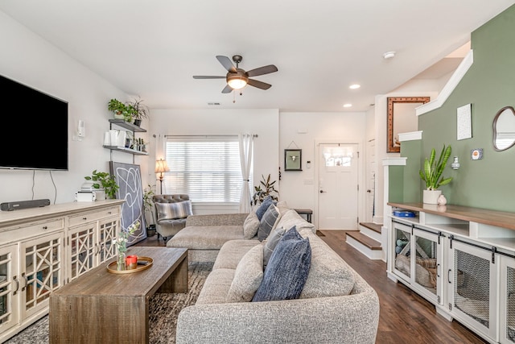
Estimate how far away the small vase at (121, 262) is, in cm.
202.3
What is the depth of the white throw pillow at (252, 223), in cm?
310.5
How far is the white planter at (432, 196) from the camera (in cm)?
270.1
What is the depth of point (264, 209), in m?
3.287
